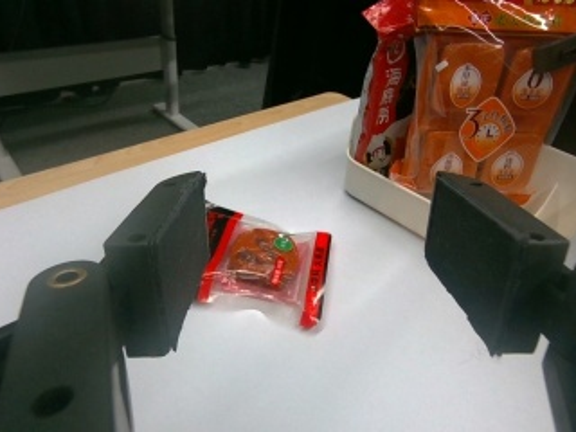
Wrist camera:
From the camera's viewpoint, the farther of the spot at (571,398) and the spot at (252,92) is the spot at (252,92).
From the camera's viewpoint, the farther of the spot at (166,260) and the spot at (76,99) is the spot at (76,99).
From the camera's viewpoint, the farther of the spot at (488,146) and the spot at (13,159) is the spot at (13,159).
